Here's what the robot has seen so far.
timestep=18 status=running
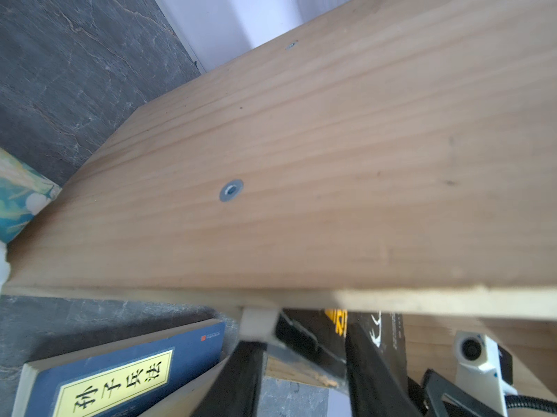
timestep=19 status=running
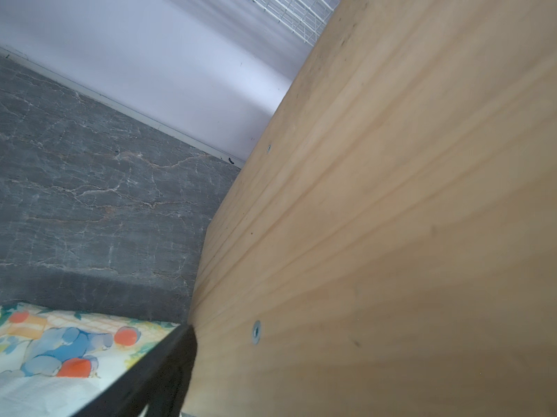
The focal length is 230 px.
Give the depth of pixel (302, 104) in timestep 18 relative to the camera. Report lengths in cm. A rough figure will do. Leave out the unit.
11
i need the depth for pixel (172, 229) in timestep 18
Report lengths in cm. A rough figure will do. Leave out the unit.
9
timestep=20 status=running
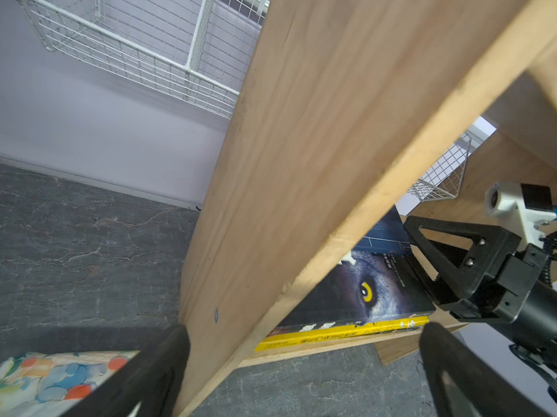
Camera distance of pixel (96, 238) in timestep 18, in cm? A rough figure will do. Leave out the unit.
12
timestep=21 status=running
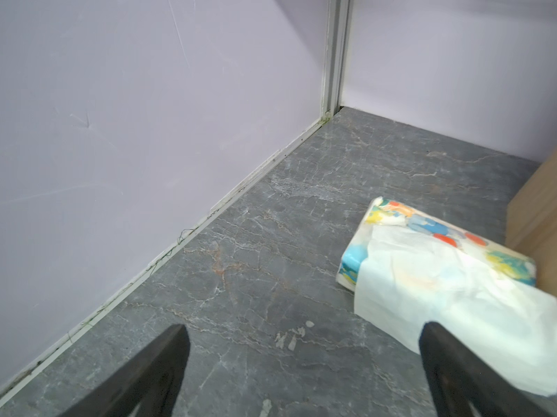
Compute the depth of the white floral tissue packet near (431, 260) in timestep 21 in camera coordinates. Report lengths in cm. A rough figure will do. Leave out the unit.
17
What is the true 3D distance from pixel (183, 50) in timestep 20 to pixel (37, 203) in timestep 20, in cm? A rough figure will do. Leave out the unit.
32
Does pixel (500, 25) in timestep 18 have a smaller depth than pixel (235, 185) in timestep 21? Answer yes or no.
Yes
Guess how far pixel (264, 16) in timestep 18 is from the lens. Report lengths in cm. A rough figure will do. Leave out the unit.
34
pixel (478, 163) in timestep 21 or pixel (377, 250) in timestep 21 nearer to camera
pixel (377, 250) in timestep 21
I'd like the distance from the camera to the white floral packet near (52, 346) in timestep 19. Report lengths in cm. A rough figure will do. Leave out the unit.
19
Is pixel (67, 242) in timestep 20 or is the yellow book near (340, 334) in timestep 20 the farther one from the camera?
pixel (67, 242) in timestep 20
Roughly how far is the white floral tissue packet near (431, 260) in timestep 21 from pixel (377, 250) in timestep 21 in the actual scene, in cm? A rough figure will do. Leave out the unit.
4
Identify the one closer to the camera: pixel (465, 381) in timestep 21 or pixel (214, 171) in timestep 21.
pixel (465, 381) in timestep 21
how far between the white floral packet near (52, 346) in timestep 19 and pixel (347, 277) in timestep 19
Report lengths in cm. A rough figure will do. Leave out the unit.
24
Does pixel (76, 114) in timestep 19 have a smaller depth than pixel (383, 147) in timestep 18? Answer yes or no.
No
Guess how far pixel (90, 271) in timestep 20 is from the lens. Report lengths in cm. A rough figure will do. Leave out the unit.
37
